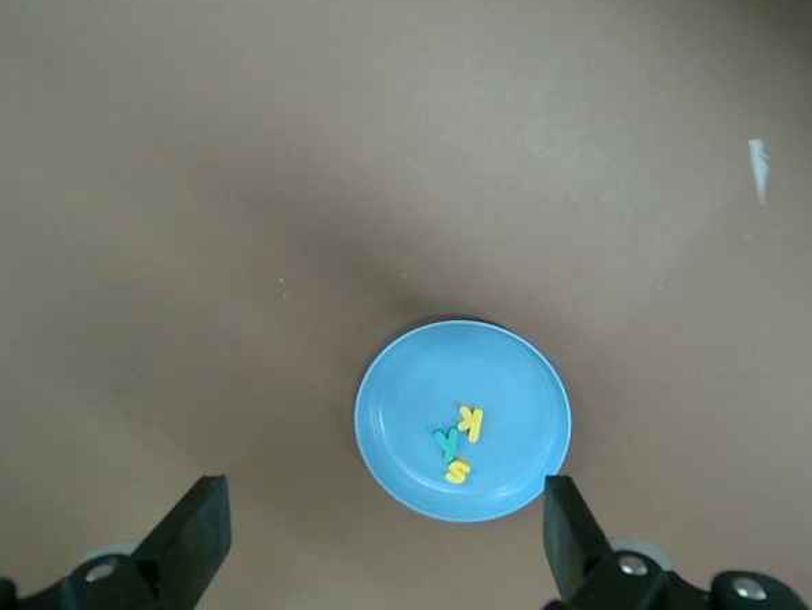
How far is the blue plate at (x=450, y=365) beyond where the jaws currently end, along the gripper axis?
I'd say 33.0 centimetres.
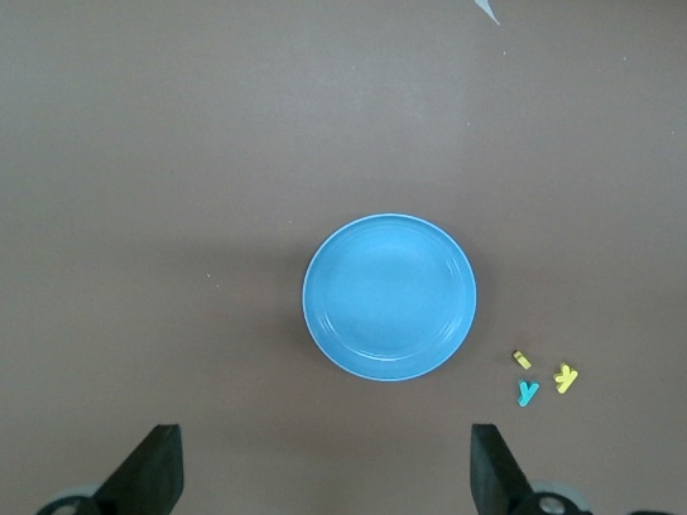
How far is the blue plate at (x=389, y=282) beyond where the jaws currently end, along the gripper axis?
I'd say 41.0 centimetres.
